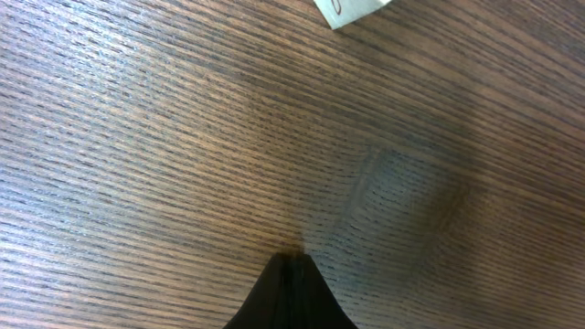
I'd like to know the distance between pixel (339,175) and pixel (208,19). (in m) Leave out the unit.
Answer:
0.056
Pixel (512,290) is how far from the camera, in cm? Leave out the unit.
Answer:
12.2
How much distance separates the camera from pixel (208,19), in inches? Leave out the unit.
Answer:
2.9
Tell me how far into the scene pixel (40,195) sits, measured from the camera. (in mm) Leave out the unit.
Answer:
79
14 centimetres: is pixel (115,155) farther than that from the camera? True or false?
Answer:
False
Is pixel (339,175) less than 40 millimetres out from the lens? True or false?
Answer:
False
